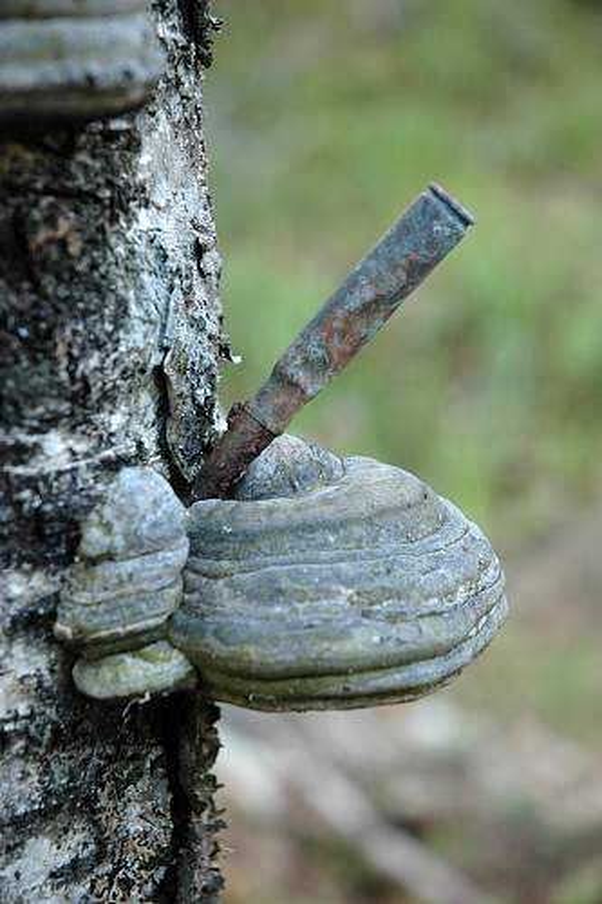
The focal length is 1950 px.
Taking depth into account, point x=194, y=431 and the rusty metal fragment @ x=338, y=333 are 0.037 metres apart.
The real-world distance between point x=2, y=405 and point x=93, y=190 is approximately 0.042 metres.
By my estimate, the rusty metal fragment is 0.368 metres from the camera.
In camera coordinates, point x=2, y=405 has a depth of 0.343 metres.
